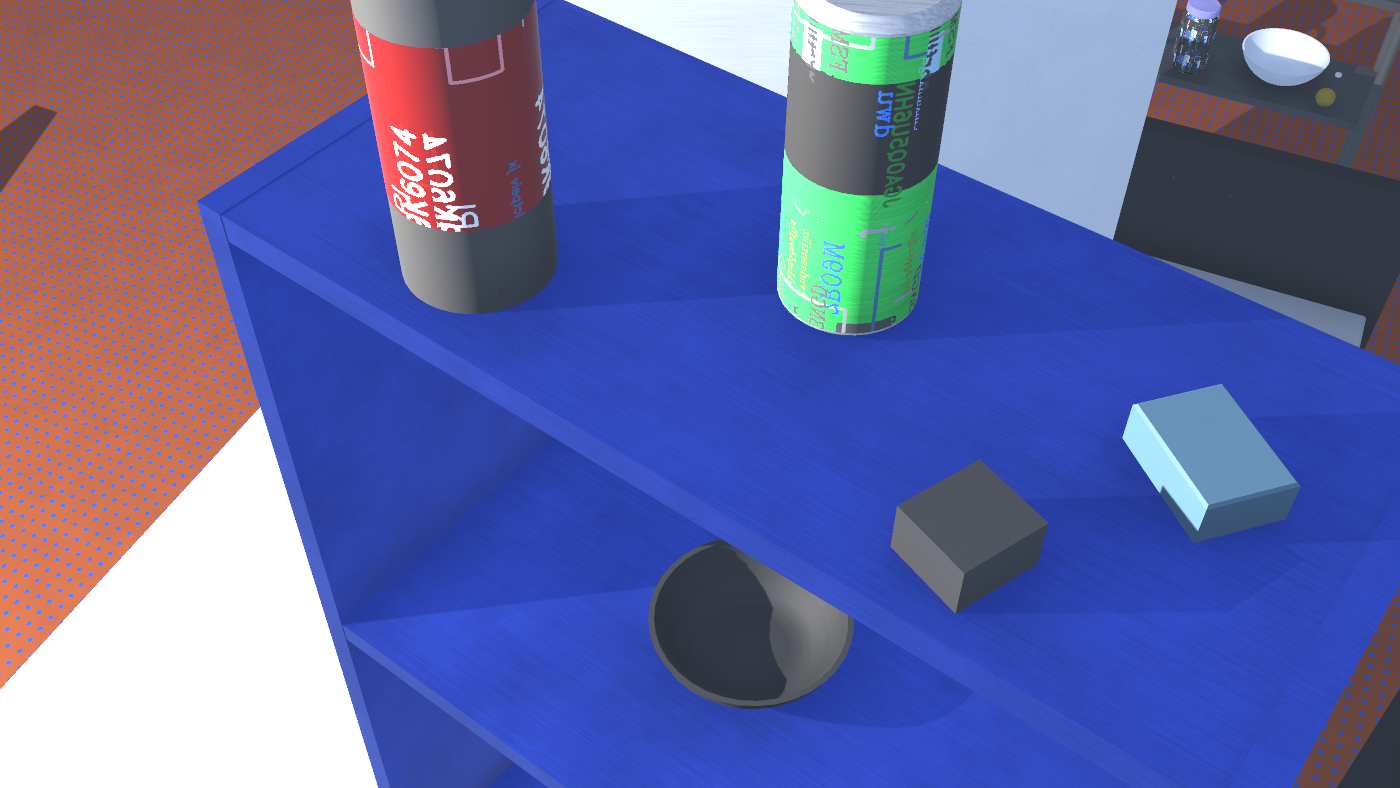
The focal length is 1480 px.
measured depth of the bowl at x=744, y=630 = 786 mm
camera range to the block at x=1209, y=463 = 475 mm
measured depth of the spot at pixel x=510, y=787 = 1038 mm
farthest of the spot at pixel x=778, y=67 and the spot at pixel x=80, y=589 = The spot at pixel x=80, y=589
